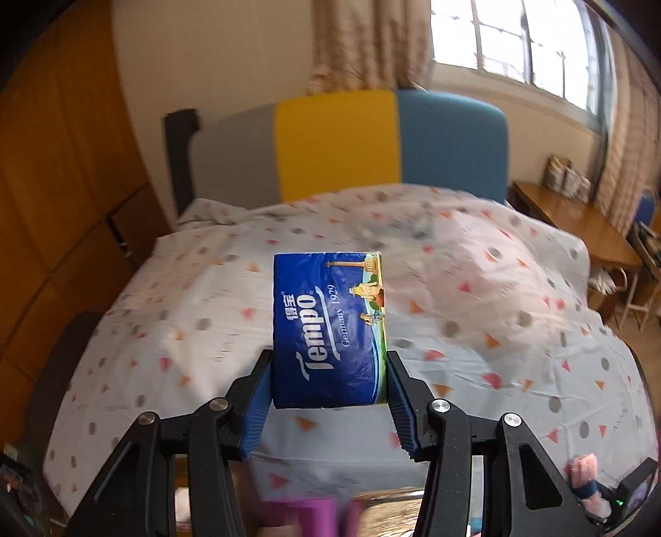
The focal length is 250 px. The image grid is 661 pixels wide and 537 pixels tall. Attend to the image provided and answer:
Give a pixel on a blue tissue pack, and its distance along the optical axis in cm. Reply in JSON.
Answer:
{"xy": [328, 326], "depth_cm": 10.8}

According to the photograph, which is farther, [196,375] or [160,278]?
[160,278]

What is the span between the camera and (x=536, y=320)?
323 mm

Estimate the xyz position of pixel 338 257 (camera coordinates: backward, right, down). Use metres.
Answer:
(-0.119, 0.005, -0.015)

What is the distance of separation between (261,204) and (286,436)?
72.1 cm

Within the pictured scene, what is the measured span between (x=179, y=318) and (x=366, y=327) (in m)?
0.476

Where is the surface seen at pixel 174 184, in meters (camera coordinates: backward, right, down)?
(-0.888, -0.664, -0.451)

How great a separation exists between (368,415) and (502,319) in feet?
0.895

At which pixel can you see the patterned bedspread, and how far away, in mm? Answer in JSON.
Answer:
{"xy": [165, 330], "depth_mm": 443}

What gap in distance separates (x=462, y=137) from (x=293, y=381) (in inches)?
31.70

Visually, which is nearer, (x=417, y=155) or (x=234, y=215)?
(x=417, y=155)

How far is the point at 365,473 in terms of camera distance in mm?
262

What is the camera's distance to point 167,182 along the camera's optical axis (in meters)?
1.090

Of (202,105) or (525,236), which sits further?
(202,105)

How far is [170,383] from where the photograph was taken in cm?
37.1

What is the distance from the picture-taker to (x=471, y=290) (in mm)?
412

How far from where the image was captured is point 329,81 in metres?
0.694

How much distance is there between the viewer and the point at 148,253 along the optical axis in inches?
43.54

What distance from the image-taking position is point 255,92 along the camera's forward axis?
0.761 m
